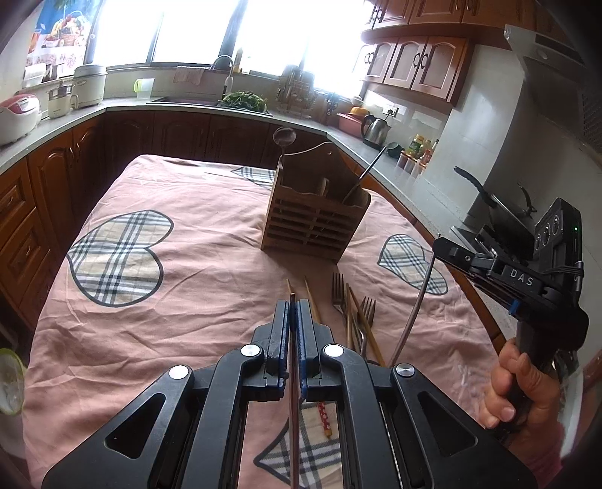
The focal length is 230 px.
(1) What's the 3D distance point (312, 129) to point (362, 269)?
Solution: Just about 1158 mm.
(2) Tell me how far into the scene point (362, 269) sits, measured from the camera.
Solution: It's about 415 mm away.
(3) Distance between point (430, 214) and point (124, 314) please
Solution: It's about 831 mm.
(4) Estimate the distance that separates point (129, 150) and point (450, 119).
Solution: Best guess: 1778 mm.
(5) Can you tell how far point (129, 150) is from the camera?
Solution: I'd estimate 1095 mm.
